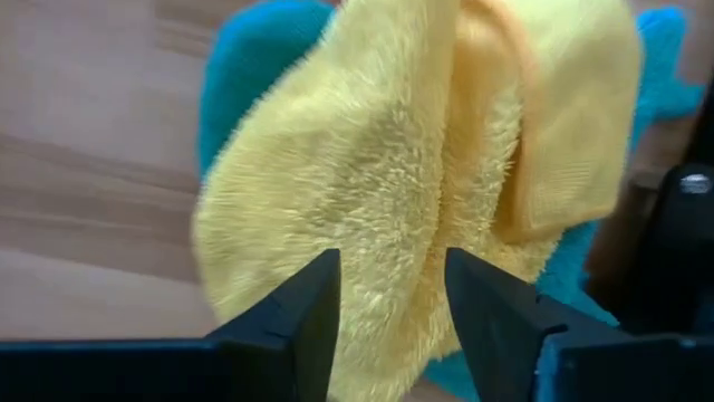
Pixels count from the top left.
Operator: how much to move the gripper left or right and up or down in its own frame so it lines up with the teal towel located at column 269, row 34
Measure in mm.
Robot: It's 46 mm left and 67 mm up in the gripper's frame.
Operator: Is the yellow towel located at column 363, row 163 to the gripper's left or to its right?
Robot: Going by the photo, left.
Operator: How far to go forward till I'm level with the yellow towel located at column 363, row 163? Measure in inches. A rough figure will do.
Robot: Looks like 1 in.
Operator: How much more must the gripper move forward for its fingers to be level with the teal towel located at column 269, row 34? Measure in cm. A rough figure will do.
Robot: It's 6 cm.
